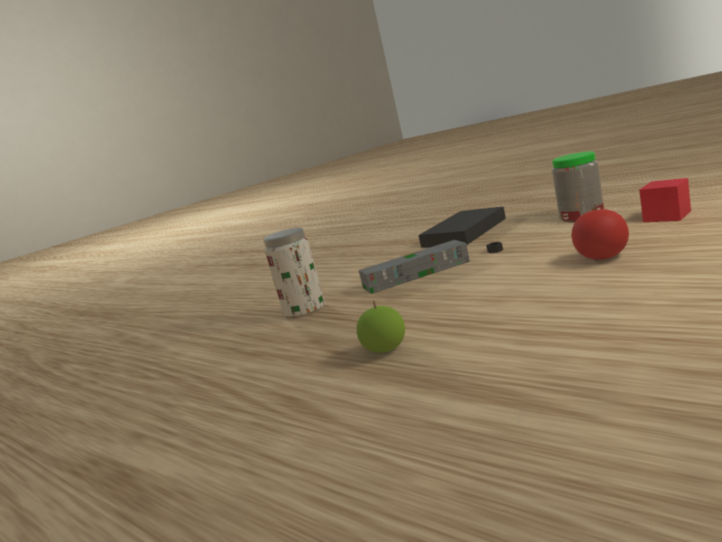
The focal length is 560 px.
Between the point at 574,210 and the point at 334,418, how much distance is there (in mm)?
708

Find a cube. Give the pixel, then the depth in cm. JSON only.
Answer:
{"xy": [665, 200], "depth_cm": 93.0}

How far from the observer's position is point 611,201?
1166 millimetres

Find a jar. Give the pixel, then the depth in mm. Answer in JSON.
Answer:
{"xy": [293, 273], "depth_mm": 899}

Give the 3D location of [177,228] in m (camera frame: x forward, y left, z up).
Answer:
(2.821, 0.922, 0.211)

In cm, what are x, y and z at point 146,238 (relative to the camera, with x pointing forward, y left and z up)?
(271.9, 103.7, 15.5)

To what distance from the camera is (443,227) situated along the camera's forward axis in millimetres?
1186

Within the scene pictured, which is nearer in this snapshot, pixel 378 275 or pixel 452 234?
pixel 378 275

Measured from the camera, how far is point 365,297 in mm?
941

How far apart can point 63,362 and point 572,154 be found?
3.357 feet

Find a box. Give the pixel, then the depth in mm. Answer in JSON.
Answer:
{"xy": [413, 266], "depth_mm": 966}

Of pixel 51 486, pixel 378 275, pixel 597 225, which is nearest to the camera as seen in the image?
pixel 51 486

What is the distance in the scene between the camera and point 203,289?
130.9cm

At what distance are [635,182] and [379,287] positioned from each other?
71.9cm

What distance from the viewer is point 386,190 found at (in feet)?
7.458

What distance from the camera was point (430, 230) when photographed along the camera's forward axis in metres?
1.182

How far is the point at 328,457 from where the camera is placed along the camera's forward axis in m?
0.505

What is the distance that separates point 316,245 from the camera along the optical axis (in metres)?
1.498

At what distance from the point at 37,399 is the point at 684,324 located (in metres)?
0.876

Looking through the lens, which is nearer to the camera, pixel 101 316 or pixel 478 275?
pixel 478 275
